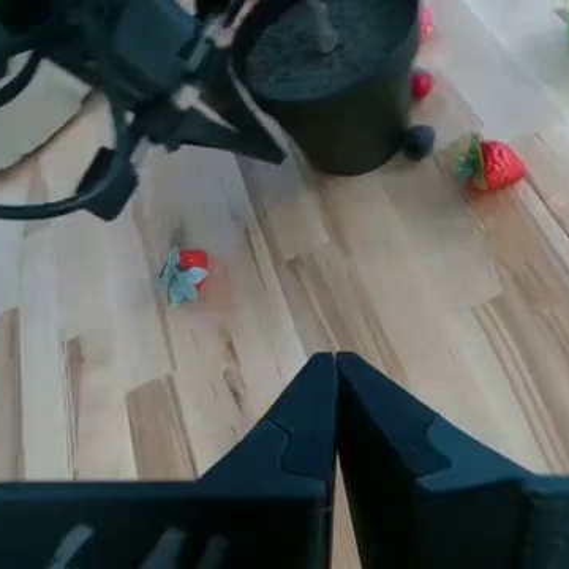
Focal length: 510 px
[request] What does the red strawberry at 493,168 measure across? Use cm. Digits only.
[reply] 3.9
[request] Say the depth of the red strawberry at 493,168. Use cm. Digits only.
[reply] 31.1
